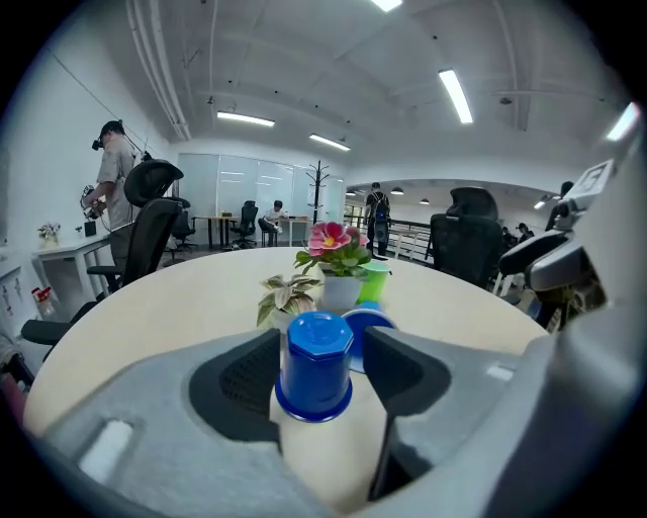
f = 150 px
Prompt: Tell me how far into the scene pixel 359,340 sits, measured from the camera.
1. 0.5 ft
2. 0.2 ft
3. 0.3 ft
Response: 1.

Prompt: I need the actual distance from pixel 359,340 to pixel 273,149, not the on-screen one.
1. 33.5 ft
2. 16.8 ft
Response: 2.

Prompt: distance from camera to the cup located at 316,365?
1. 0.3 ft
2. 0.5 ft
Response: 1.

